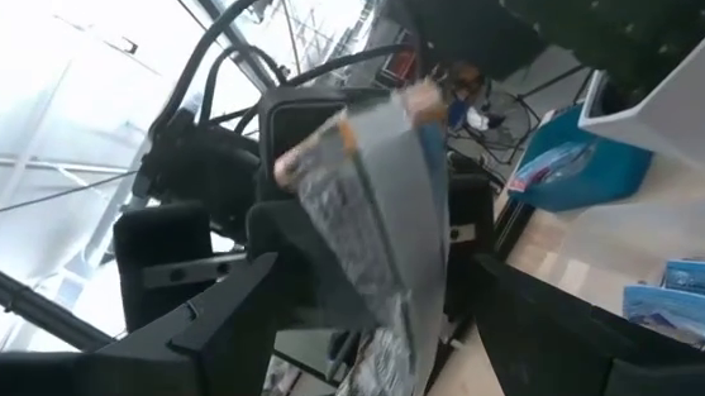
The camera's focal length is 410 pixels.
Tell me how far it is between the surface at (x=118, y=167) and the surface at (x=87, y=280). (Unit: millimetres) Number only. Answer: 1019
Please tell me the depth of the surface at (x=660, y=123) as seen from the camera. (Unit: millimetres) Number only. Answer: 276
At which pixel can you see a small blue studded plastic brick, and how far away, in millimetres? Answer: Small blue studded plastic brick not visible
